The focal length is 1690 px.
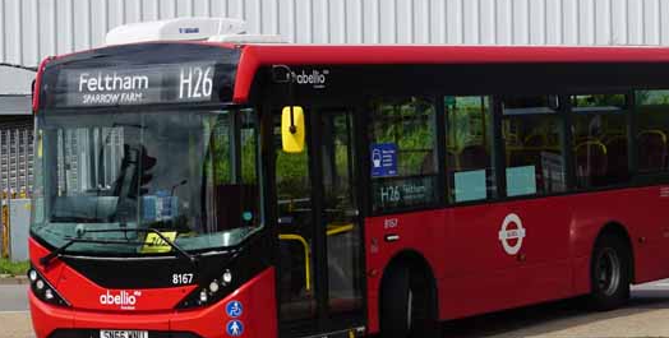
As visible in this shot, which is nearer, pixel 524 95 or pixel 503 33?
pixel 524 95

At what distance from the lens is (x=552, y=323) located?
58.1 ft

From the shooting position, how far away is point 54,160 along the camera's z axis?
1465 centimetres

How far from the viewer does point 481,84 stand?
1669 centimetres

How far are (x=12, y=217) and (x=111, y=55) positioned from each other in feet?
51.3

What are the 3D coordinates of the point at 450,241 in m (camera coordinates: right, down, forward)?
(1.10, 0.69, 16.04)

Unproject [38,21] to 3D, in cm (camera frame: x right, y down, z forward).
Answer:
(-719, -360, 4134)

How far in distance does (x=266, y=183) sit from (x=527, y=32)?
93.2ft

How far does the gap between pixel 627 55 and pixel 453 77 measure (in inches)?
140

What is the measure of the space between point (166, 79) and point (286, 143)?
49.6 inches

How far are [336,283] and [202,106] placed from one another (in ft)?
6.40

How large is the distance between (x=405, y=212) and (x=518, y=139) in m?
2.30

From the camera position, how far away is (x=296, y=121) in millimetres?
13668

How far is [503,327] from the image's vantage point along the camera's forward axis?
1754 centimetres

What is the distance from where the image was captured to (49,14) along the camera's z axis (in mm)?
41248

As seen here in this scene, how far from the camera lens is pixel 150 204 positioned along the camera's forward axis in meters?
13.9

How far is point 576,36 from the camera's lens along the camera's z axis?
4152 cm

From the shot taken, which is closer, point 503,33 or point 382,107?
point 382,107

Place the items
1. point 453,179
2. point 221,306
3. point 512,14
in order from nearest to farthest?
point 221,306
point 453,179
point 512,14

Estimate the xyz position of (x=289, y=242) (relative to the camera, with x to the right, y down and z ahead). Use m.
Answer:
(-0.37, 0.61, 13.96)

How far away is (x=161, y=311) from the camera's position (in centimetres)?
1382

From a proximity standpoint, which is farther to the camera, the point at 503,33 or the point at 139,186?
the point at 503,33

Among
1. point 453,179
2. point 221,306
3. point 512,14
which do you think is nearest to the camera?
point 221,306
